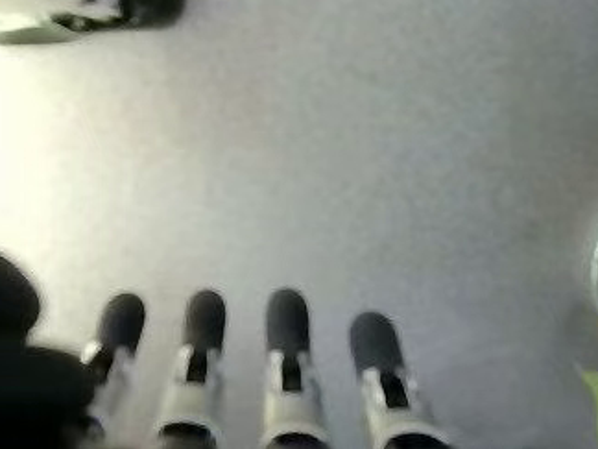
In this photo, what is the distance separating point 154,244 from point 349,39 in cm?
28.0

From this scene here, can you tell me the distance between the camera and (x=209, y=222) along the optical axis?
57.6 cm

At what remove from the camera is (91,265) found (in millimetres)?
551

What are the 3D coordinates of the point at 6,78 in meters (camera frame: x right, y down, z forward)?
(-0.260, -0.132, 0.463)

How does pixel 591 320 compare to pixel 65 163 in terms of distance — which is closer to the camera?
pixel 65 163

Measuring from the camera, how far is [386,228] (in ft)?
2.068

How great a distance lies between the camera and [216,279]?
60.3 cm

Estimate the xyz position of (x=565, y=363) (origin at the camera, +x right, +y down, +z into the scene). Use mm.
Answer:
(337, 178, 764)

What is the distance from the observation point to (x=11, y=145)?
1.591 ft

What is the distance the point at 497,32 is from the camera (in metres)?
0.578

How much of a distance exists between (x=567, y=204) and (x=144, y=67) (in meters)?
0.485

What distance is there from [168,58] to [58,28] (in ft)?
0.329

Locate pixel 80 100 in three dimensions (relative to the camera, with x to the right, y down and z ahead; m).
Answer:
(-0.202, -0.116, 0.490)

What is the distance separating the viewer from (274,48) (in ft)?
1.737

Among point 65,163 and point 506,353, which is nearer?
point 65,163

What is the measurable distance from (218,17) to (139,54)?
80mm

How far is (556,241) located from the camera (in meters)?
0.687

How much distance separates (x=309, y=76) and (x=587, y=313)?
466 millimetres

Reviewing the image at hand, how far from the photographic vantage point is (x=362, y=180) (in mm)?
602

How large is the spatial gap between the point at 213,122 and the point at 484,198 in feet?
1.022
